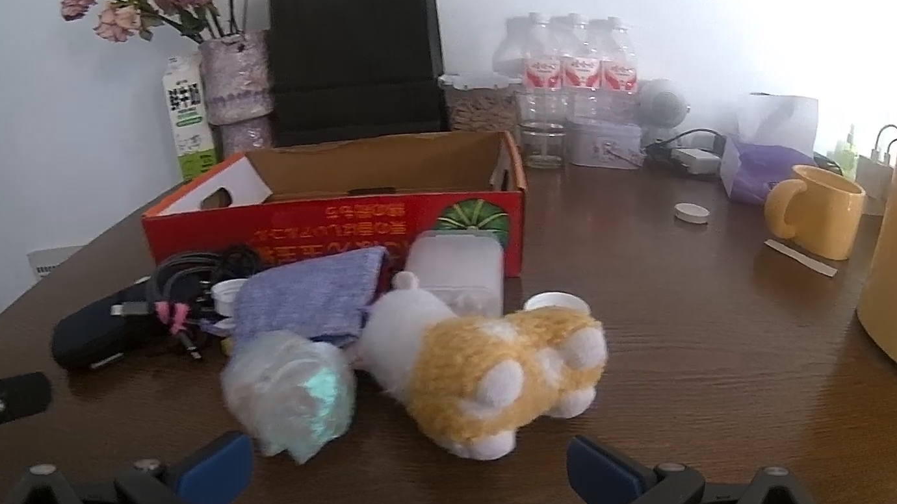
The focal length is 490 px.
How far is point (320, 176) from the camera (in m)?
0.577
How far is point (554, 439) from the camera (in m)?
0.231
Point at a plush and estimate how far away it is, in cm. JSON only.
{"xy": [469, 378], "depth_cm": 19.7}
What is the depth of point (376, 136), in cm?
69.0
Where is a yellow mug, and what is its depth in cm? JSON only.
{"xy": [816, 208], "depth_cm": 35.5}
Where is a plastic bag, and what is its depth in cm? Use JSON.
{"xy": [288, 390], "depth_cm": 20.6}
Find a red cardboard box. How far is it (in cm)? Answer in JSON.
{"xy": [299, 202], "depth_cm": 36.5}
